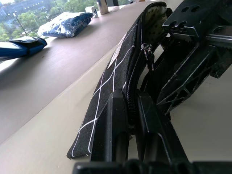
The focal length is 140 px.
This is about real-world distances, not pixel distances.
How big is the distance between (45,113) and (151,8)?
0.640 ft

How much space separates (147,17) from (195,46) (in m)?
0.05

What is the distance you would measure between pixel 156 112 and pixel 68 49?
1.198ft

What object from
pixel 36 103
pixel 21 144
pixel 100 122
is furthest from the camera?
pixel 36 103

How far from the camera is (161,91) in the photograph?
4.34 inches

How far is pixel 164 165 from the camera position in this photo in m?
0.05

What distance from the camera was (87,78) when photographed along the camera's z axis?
255mm

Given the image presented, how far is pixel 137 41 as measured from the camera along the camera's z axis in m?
0.12

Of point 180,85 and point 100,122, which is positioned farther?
point 180,85

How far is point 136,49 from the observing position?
11.3cm

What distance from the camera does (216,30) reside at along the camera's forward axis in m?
0.10

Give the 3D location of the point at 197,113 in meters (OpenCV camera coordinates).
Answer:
(0.090, 0.029, 0.157)

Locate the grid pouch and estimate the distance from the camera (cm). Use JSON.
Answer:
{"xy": [119, 72], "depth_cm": 12.1}

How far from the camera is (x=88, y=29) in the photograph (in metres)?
0.48

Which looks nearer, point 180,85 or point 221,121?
point 180,85

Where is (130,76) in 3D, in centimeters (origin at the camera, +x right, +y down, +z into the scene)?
(1.0, -0.7, 9.7)

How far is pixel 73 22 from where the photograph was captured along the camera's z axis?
42.8cm

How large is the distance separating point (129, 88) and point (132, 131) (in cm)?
2.6
